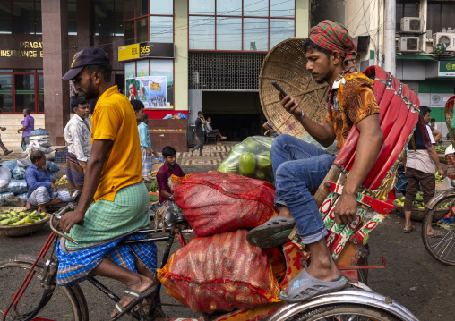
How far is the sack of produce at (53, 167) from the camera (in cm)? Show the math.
Endpoints: (46, 168), (60, 168)
Real size ≈ 28.8 cm
Size in pixels = 60 − 46 = 14 px
Focal length ≈ 430 px
Depth = focal length × real size ÷ size in pixels = 430 × 28.8 ÷ 14 = 884.6 cm
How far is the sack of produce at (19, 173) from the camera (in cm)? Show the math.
Endpoints: (11, 171), (25, 171)
Real size ≈ 24.8 cm
Size in pixels = 25 − 11 = 14 px
Depth = focal length × real size ÷ size in pixels = 430 × 24.8 ÷ 14 = 761.7 cm
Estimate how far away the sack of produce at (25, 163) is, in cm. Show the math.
Endpoints: (17, 163), (31, 163)
Real size ≈ 27.1 cm
Size in pixels = 31 − 17 = 14 px
Depth = focal length × real size ÷ size in pixels = 430 × 27.1 ÷ 14 = 832.4 cm
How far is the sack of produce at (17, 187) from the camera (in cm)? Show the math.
Endpoints: (4, 189), (27, 189)
Real size ≈ 39.6 cm
Size in pixels = 27 − 4 = 23 px
Depth = focal length × real size ÷ size in pixels = 430 × 39.6 ÷ 23 = 740.3 cm
